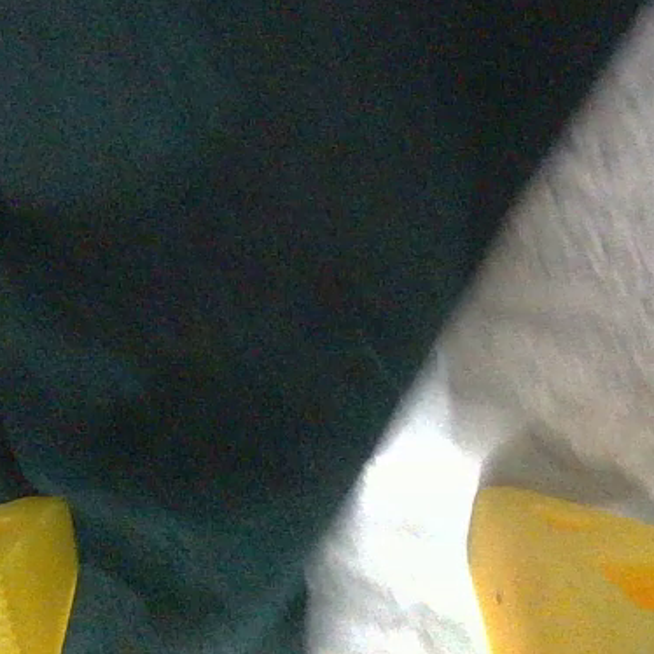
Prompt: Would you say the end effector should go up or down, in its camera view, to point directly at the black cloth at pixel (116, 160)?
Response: up

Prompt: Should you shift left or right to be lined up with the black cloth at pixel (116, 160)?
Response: left

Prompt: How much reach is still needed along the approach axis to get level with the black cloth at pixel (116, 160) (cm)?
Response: 1.5

